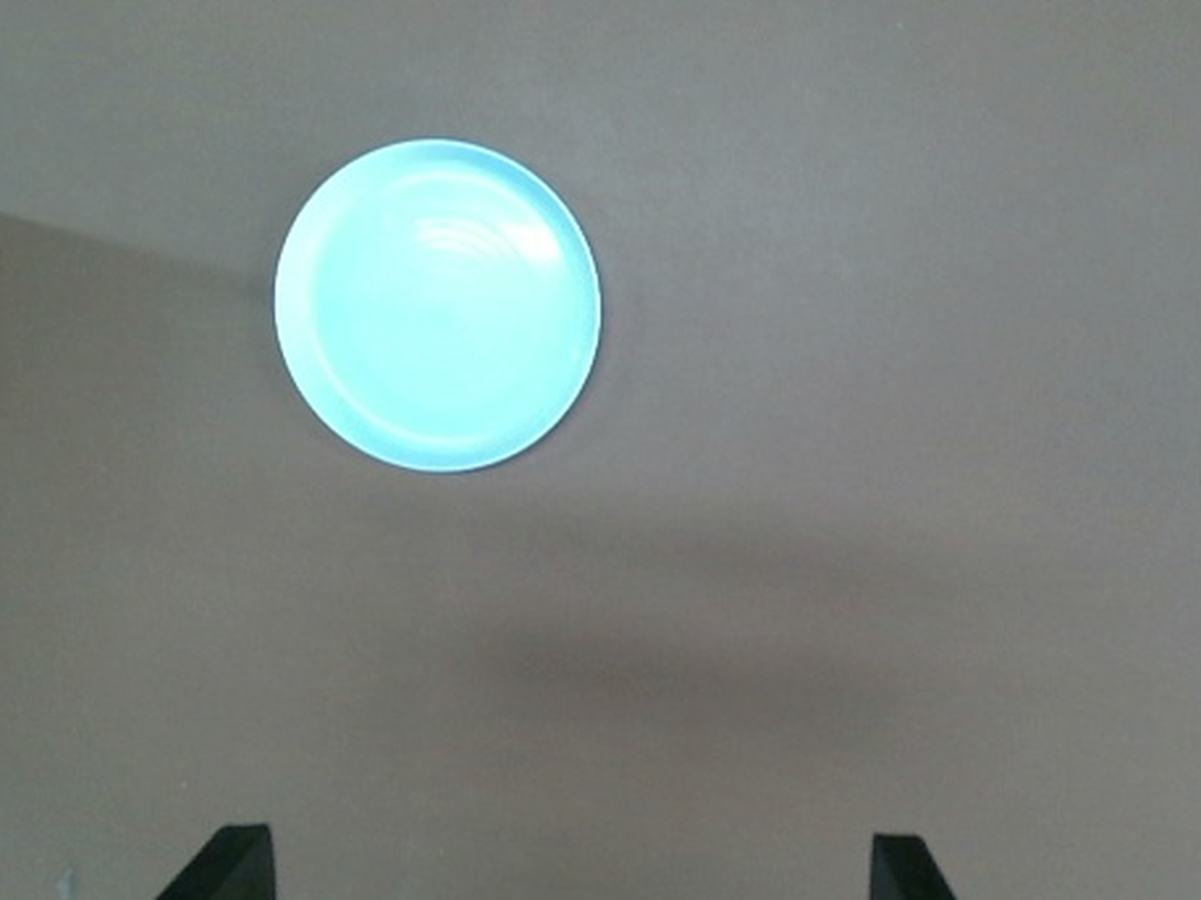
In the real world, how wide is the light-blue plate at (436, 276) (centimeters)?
18.5 cm
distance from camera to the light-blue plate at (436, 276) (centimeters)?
58.5 cm
